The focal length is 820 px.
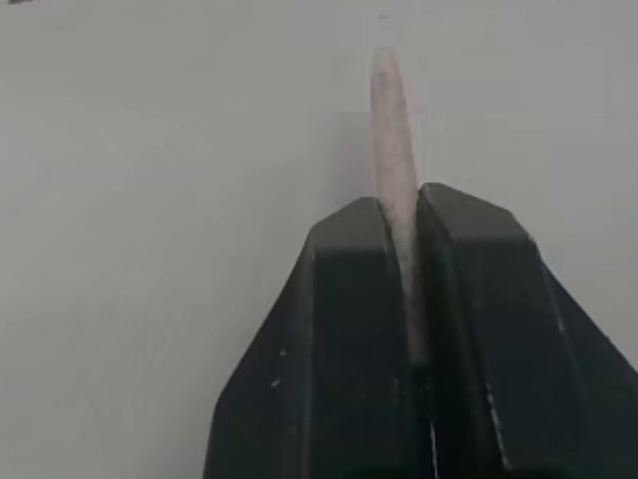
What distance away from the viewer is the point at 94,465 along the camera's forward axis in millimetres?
101

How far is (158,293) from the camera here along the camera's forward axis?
112 mm

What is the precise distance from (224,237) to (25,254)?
0.091 ft

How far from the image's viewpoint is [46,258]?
114mm

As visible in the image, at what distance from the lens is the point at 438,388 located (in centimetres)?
7.6

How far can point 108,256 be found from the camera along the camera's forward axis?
0.376 feet

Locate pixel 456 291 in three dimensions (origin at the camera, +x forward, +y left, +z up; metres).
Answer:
(0.071, -0.012, -0.004)

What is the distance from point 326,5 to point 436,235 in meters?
0.073

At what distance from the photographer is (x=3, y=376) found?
0.348 feet

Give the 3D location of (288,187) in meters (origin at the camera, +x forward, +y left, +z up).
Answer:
(0.121, 0.004, 0.008)

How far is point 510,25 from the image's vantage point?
0.458 feet

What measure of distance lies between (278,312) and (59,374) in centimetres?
4.3

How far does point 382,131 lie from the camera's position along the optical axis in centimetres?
11.3

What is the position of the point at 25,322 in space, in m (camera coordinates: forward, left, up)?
(0.110, 0.039, -0.011)

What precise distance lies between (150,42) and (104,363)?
5.6cm

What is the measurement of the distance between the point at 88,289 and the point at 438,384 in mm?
56

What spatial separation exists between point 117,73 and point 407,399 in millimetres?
88

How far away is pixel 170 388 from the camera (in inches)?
4.16
